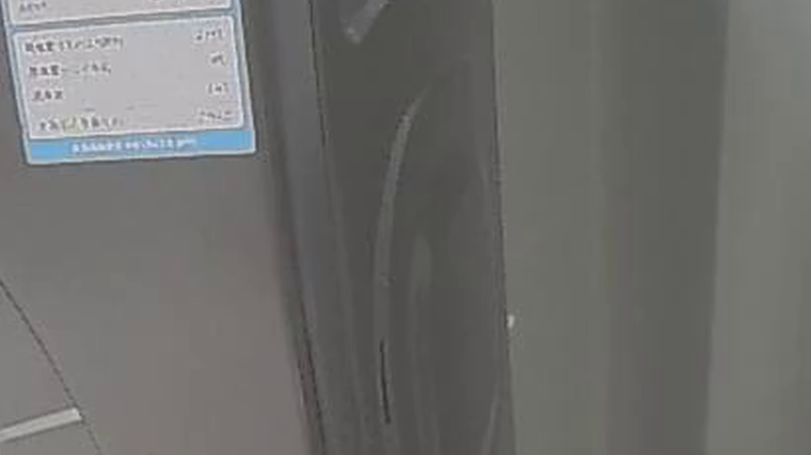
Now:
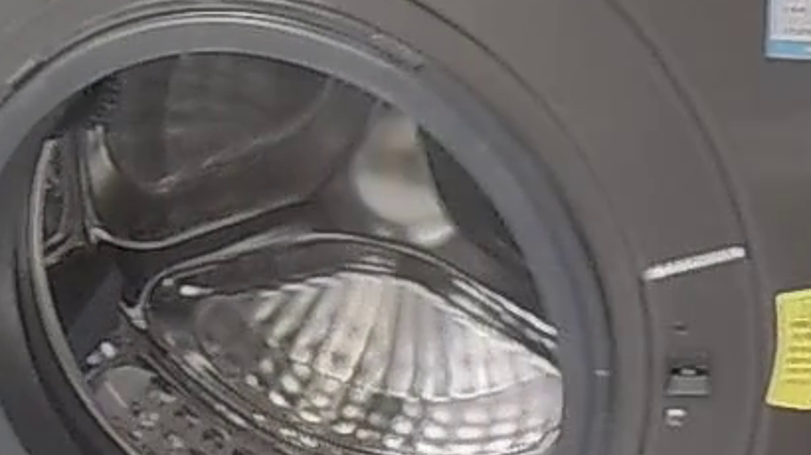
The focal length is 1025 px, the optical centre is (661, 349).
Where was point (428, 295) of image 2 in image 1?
hidden
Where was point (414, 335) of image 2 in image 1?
hidden
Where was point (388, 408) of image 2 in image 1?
out of view
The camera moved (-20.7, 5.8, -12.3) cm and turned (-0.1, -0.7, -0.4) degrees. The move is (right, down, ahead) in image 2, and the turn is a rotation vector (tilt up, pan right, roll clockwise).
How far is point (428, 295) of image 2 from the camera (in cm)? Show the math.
Same point in image 1: hidden, so can't triangulate
Depth: about 73.8 cm
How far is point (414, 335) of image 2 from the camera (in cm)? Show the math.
Same point in image 1: hidden, so can't triangulate
Depth: about 74.8 cm
